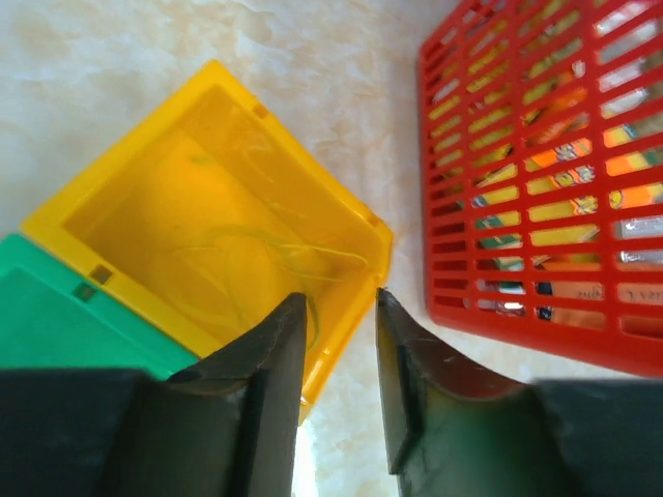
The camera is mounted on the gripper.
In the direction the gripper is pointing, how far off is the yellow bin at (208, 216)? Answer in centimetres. 10.7 cm
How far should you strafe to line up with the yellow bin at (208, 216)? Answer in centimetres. left by 8.7 cm
